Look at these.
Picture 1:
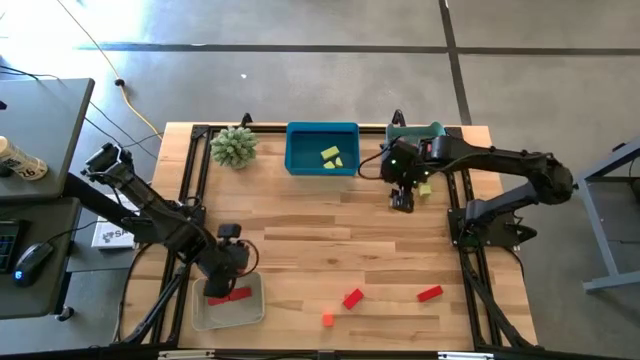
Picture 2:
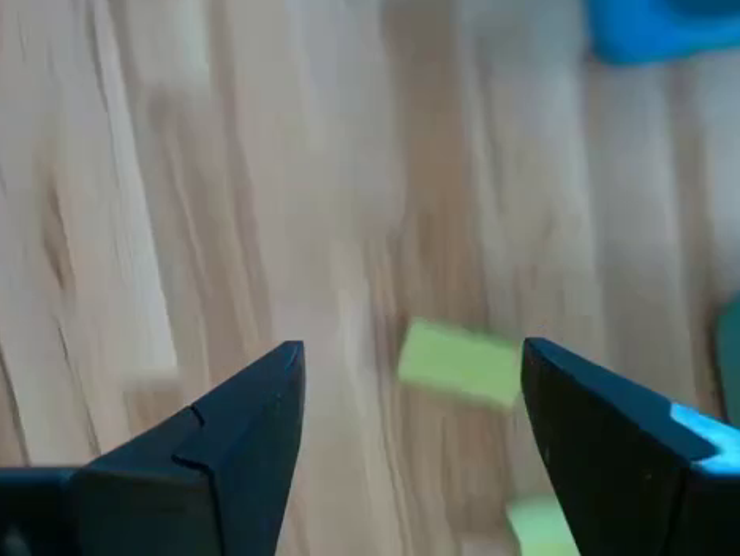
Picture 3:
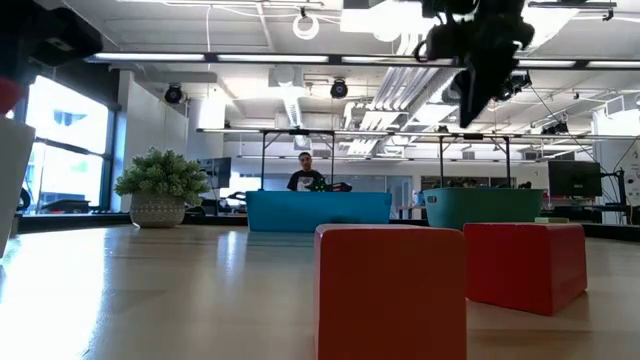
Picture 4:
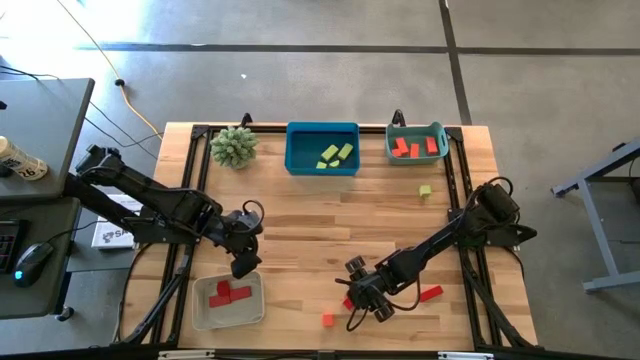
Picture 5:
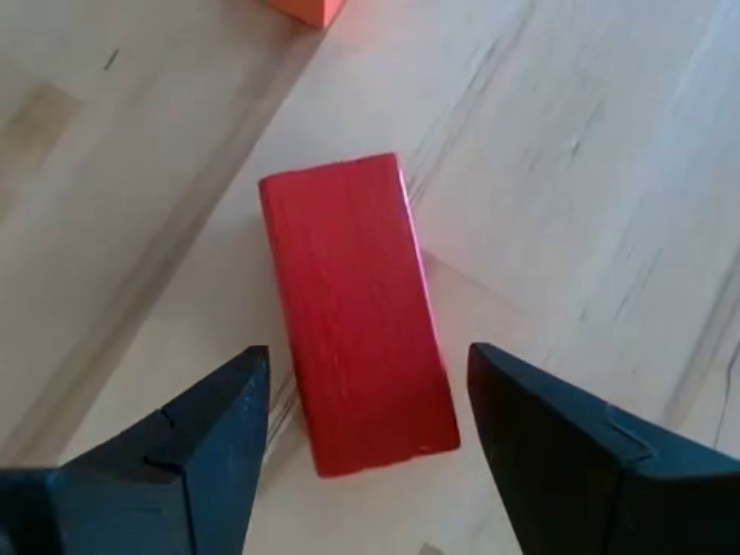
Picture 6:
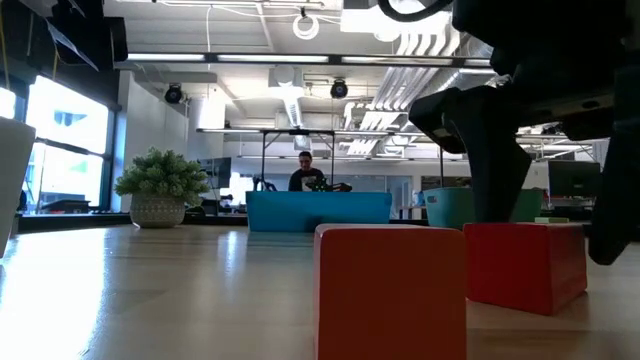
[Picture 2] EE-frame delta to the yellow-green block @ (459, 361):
3 cm right; 7 cm down; 12 cm forward
